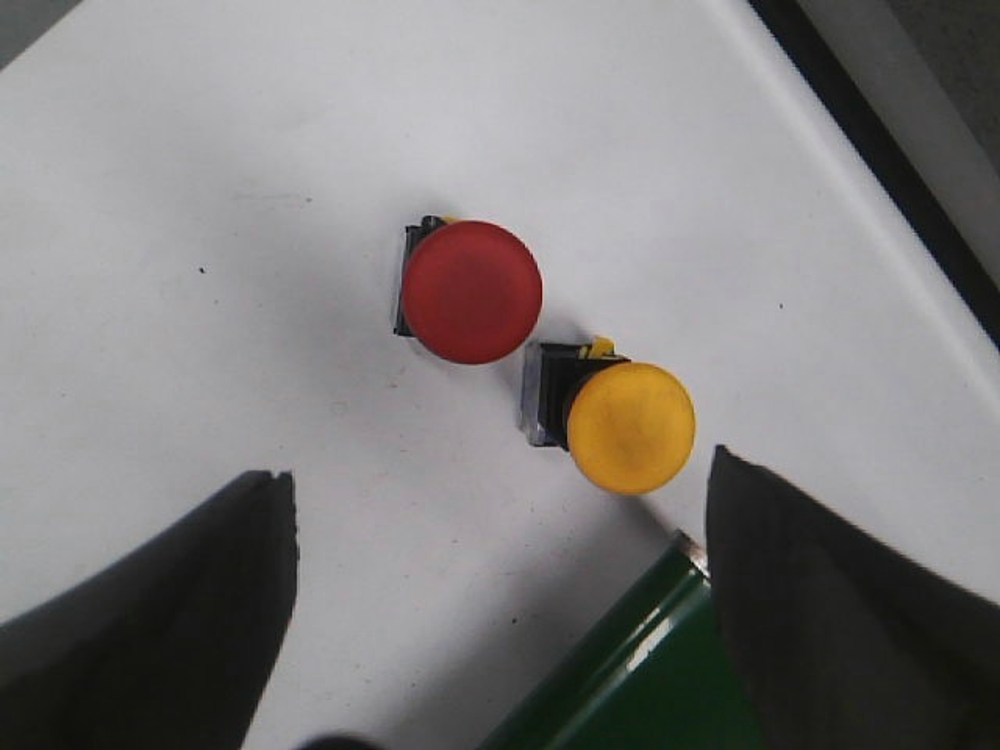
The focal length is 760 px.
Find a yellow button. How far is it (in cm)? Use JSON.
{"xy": [630, 428], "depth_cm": 21.9}
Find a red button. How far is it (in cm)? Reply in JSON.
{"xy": [474, 280], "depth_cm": 20.3}
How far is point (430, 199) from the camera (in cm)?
27.2
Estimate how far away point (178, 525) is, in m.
0.096
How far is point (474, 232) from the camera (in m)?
0.202
